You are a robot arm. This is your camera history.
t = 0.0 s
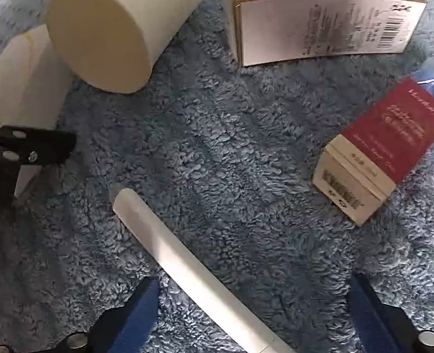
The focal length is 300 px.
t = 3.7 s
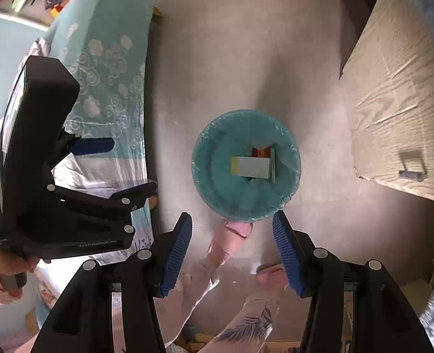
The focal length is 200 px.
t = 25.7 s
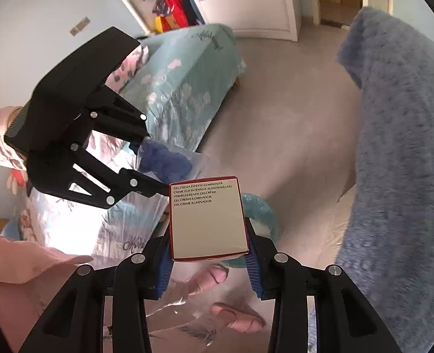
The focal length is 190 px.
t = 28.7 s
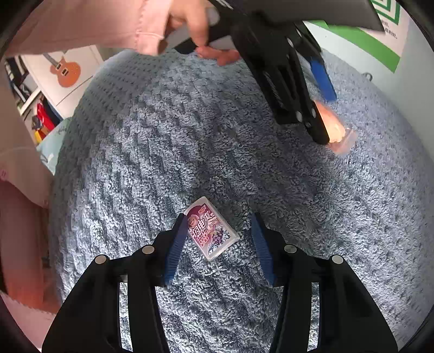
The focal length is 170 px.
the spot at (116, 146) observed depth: 0.15 m
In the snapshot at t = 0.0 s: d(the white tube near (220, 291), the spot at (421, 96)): 0.12 m
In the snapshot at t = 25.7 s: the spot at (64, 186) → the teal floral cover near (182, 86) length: 0.72 m
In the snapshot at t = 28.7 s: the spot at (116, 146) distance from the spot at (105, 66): 0.47 m
